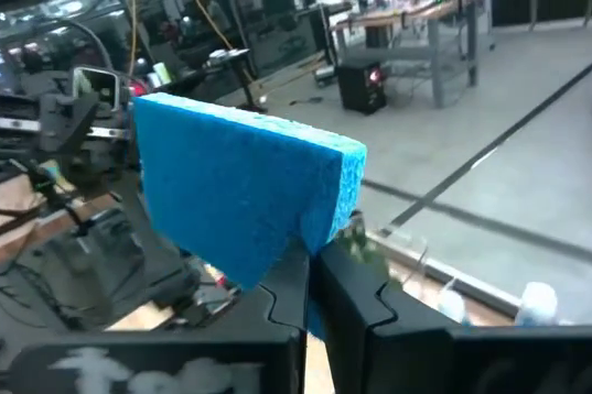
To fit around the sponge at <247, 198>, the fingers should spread 6 centimetres.
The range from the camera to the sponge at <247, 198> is 11 centimetres.
